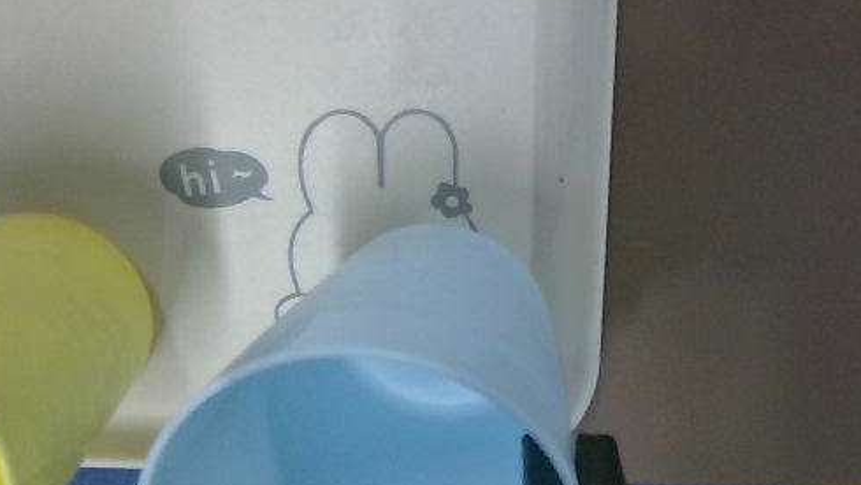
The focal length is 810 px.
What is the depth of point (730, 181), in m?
0.215
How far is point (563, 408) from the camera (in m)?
0.153
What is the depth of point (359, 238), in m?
0.218
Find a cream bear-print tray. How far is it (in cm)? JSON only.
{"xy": [292, 16], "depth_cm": 20.4}
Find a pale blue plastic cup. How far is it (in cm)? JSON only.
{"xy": [362, 433], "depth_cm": 19.0}
